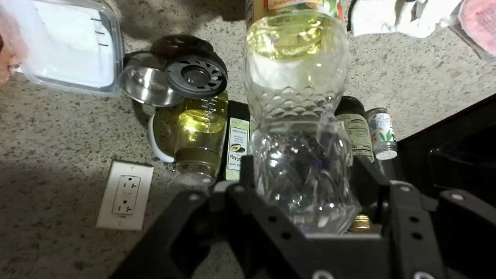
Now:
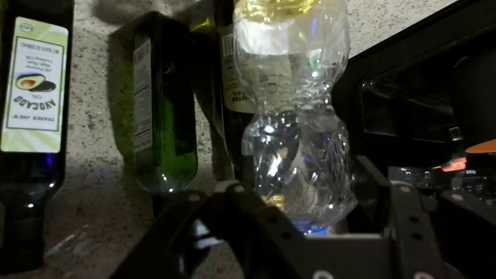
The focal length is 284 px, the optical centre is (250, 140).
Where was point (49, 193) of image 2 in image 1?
hidden
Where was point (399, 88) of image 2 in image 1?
[466, 153]
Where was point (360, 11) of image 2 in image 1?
[418, 103]
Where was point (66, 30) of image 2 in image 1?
[248, 122]
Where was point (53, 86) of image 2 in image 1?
[244, 149]
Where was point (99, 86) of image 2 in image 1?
hidden
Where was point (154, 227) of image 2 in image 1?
on the gripper
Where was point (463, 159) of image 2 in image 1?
out of view
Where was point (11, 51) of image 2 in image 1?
[228, 133]
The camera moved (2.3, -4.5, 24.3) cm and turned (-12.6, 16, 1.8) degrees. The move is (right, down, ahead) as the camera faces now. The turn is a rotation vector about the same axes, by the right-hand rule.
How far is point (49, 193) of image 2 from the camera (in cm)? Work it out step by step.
In image 1: hidden, so can't triangulate
Depth by eye ≈ 25.6 cm
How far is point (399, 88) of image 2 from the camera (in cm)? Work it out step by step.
In image 1: (466, 153)
Lens distortion: small
Corrected for the turn = (466, 153) rotated by (12.6, -16, -1.8) degrees = (362, 88)
Disparity in x = 362 - 399 = -37 px
Pixels from centre = 362 - 250 = 112 px
Depth = (focal length * move right - pixels from centre * move ahead) / disparity = (284 * 2.3 - 112 * 24.3) / (-37) = (653.2 - 2721.6) / (-37) = -2068.4 / (-37) = 55.9 cm
